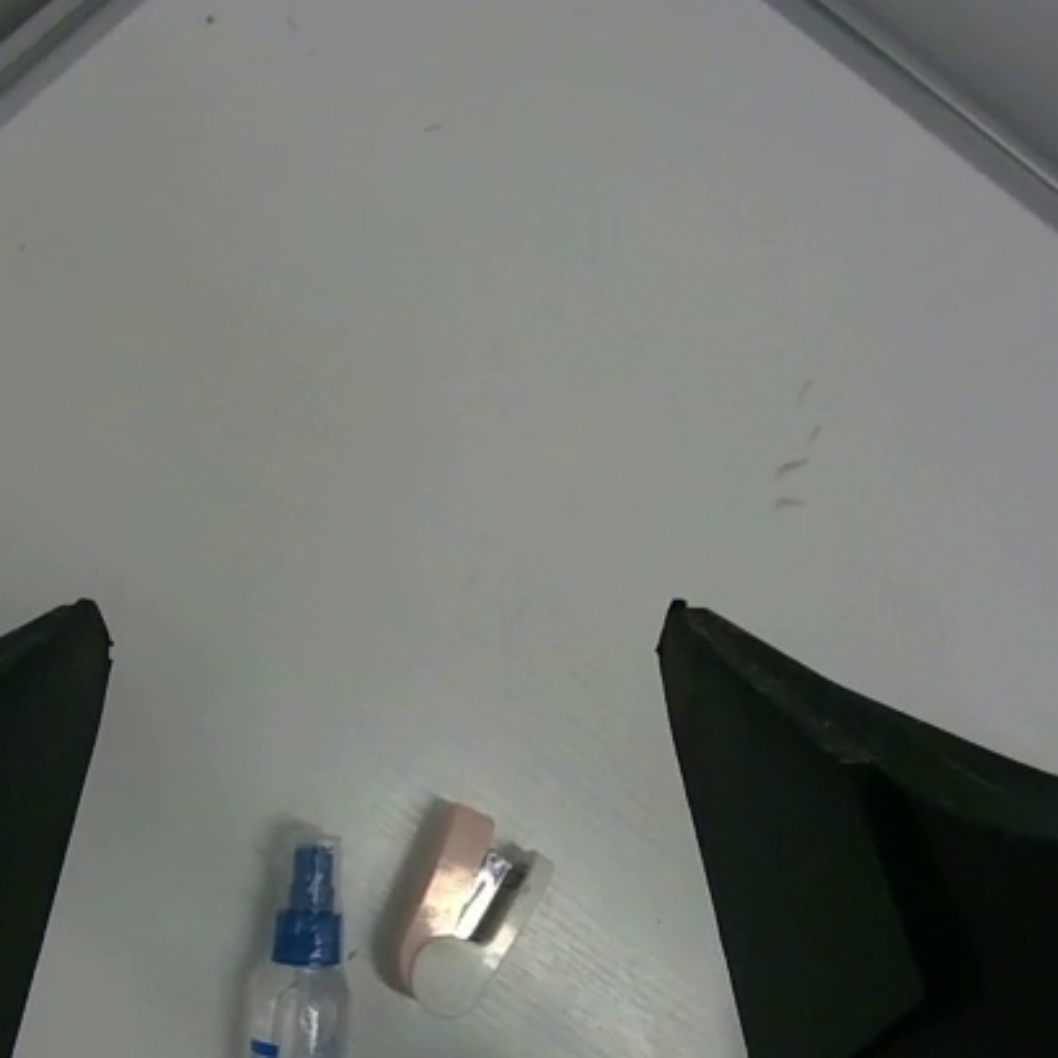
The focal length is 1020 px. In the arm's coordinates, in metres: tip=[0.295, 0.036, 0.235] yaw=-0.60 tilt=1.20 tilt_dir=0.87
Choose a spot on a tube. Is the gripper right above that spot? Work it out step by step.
Tube: at (293, 1010)
Going straight down, the gripper lands at: (239, 752)
Error right in the image: about 0.018 m
Error up in the image: about -0.082 m
Image right, in the arm's axes = (cos(yaw), sin(yaw)) = (cos(-0.60), sin(-0.60)) = (0.825, -0.565)
Image up, in the arm's axes = (-sin(yaw), cos(yaw)) = (0.565, 0.825)
Move = error right * image right + error up * image up = 0.018 * (0.825, -0.565) + (-0.082) * (0.565, 0.825) = (-0.031, -0.078) m
New position = tip + move = (0.295, 0.036) + (-0.031, -0.078) = (0.264, -0.042) m
Distance to move = sqrt((-0.031)^2 + (-0.078)^2) = 0.084 m
Lined up (within 0.02 m)? 0.084 >= 0.02, so no
